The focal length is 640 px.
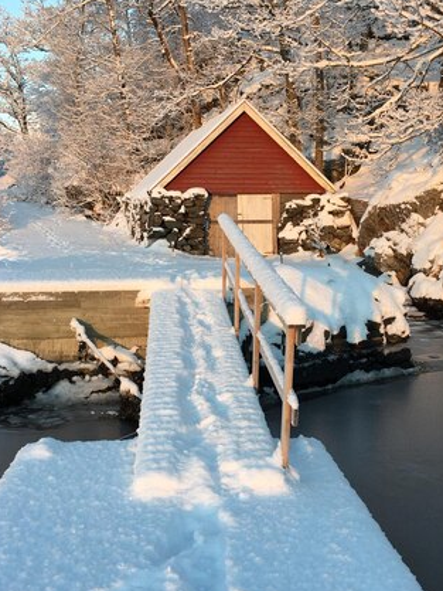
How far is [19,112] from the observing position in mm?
39252

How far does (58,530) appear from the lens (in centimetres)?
343

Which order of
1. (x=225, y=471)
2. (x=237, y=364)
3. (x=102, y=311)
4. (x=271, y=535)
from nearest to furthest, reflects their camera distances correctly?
1. (x=271, y=535)
2. (x=225, y=471)
3. (x=237, y=364)
4. (x=102, y=311)

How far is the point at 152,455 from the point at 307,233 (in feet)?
59.9

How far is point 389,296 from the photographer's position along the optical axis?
36.5ft

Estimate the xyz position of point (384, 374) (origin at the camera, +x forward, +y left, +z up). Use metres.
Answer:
(11.44, -2.94, -1.43)

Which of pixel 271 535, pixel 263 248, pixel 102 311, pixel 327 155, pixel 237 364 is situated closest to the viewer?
pixel 271 535

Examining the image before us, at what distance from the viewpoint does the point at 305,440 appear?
4.64 metres

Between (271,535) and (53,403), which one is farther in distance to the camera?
(53,403)

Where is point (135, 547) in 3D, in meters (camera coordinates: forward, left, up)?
(3.26, 0.43, -1.27)

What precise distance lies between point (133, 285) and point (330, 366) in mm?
3545

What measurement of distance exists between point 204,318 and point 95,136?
24313 mm

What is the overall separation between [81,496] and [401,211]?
61.1 ft

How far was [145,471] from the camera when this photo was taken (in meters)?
4.01

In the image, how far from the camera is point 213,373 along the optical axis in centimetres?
594

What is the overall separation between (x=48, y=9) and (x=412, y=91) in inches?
944

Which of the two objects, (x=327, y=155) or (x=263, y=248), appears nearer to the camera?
(x=263, y=248)

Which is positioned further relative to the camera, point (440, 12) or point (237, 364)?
point (440, 12)

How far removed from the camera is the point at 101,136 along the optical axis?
30.2m

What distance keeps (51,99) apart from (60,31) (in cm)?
513

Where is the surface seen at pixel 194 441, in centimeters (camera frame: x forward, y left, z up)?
(455, 19, -103)

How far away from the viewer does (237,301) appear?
687cm

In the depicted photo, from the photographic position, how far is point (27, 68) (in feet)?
120
